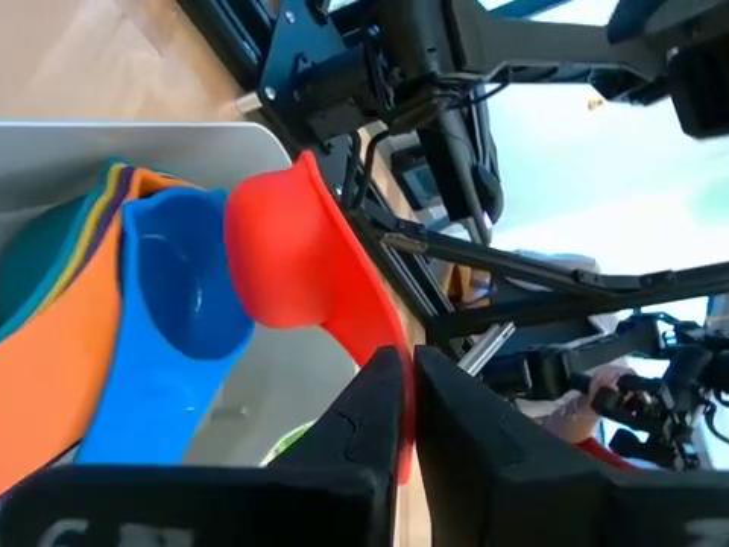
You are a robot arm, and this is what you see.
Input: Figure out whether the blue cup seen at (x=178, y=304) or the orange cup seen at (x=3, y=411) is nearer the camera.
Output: The orange cup.
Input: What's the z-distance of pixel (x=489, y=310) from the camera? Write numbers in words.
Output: Six hundred forty-one millimetres.
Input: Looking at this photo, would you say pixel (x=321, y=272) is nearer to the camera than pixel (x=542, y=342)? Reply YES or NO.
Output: YES.
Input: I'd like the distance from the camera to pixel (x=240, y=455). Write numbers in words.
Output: Two hundred twelve millimetres.
